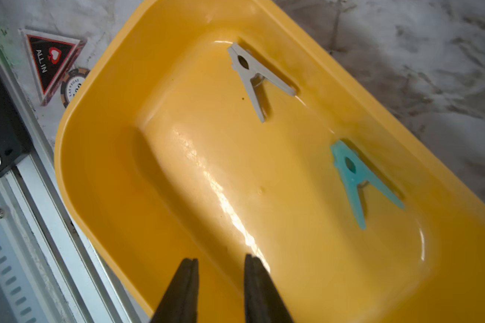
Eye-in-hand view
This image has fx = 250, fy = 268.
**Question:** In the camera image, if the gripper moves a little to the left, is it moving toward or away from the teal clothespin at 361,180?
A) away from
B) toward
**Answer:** A)

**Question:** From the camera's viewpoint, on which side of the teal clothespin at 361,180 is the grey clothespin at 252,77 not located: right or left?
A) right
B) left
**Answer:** A)

